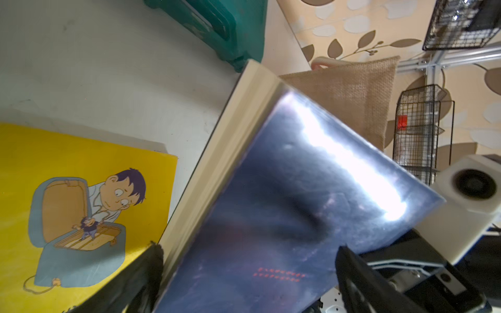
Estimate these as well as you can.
Q1. Imagine wiping the image blank with a sideways stroke beginning at the right border. Does the yellow cover located at x=42, y=157 vanish ahead of the centre point?
A1. no

Q2. To centre the yellow cover located at x=42, y=157 in the next shot, should the wrist yaw left or right?
A2. left

